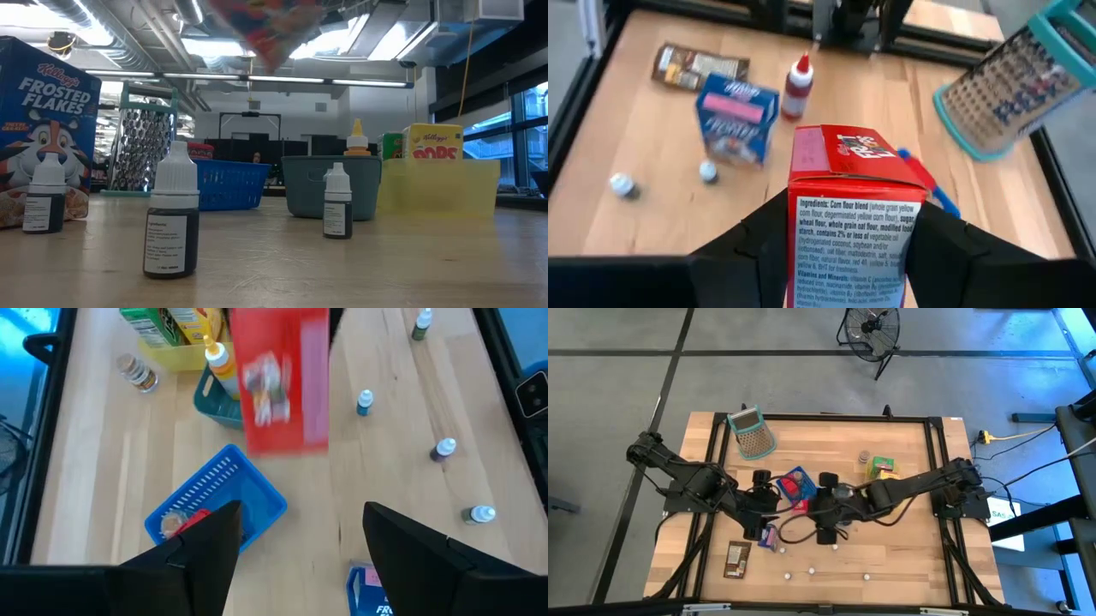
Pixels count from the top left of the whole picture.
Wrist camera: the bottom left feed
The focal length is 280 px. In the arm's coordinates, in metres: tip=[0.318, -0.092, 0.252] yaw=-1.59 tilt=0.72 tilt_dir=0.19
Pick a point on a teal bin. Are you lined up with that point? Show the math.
Teal bin: pixel (217, 402)
Spot straight below the gripper: (322, 549)
Error right in the picture ~ -0.146 m
Error up in the picture ~ 0.216 m
Picture right, in the arm's axes = (cos(yaw), sin(yaw)) = (cos(-1.59), sin(-1.59)) = (-0.019, -1.000)
Picture up, in the arm's axes = (-sin(yaw), cos(yaw)) = (1.000, -0.019)
Move = error right * picture right + error up * picture up = -0.146 * (-0.019, -1.000) + 0.216 * (1.000, -0.019) = (0.219, 0.142) m
Goal = tip + move = (0.318, -0.092) + (0.219, 0.142) = (0.537, 0.050) m
Length of the move = sqrt(0.219**2 + 0.142**2) = 0.261 m
Lined up (within 0.02 m)? 0.261 >= 0.02, so no
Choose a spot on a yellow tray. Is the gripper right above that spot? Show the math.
Yellow tray: pixel (171, 351)
Spot straight below the gripper: (322, 549)
Error right in the picture ~ -0.210 m
Error up in the picture ~ 0.288 m
Picture right, in the arm's axes = (cos(yaw), sin(yaw)) = (cos(-1.59), sin(-1.59)) = (-0.019, -1.000)
Picture up, in the arm's axes = (-sin(yaw), cos(yaw)) = (1.000, -0.019)
Move = error right * picture right + error up * picture up = -0.210 * (-0.019, -1.000) + 0.288 * (1.000, -0.019) = (0.292, 0.205) m
Goal = tip + move = (0.318, -0.092) + (0.292, 0.205) = (0.610, 0.113) m
Length of the move = sqrt(0.292**2 + 0.205**2) = 0.357 m
Lined up (within 0.02 m)? 0.357 >= 0.02, so no
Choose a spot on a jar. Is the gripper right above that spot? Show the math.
Jar: pixel (137, 371)
Spot straight below the gripper: (322, 549)
Error right in the picture ~ -0.277 m
Error up in the picture ~ 0.273 m
Picture right, in the arm's axes = (cos(yaw), sin(yaw)) = (cos(-1.59), sin(-1.59)) = (-0.019, -1.000)
Picture up, in the arm's axes = (-sin(yaw), cos(yaw)) = (1.000, -0.019)
Move = error right * picture right + error up * picture up = -0.277 * (-0.019, -1.000) + 0.273 * (1.000, -0.019) = (0.278, 0.272) m
Goal = tip + move = (0.318, -0.092) + (0.278, 0.272) = (0.596, 0.180) m
Length of the move = sqrt(0.278**2 + 0.272**2) = 0.389 m
Lined up (within 0.02 m)? 0.389 >= 0.02, so no
